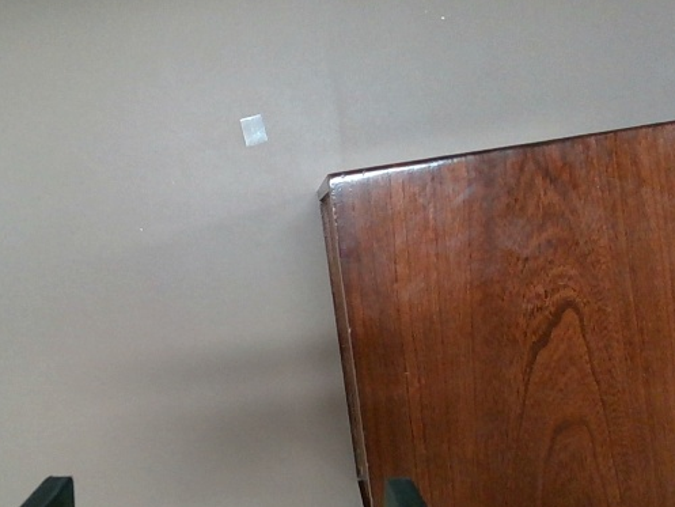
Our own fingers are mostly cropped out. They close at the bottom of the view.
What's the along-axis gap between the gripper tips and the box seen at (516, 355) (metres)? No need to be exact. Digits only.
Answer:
0.21
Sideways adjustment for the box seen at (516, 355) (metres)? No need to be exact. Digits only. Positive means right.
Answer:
0.19
